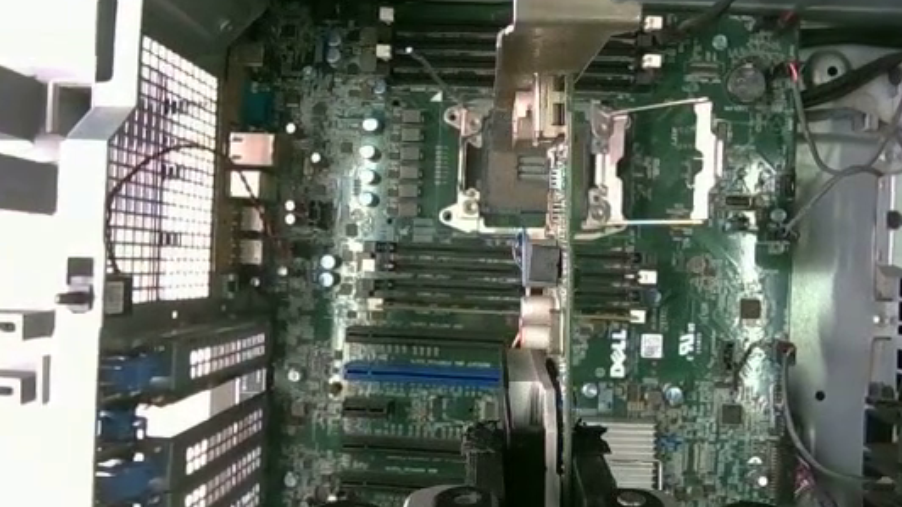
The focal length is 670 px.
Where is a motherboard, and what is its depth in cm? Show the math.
Location: (409, 194)
Endpoints: (266, 260), (790, 266)
Span in the image = sqrt((790 - 266)^2 + (266 - 260)^2) = 524 px
Physical span: about 28.9 cm
Depth = focal length * physical span / span in the image = 670 * 28.9 / 524 = 37.0 cm
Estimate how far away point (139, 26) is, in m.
0.243
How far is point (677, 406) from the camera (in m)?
0.364
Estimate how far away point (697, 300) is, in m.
0.365
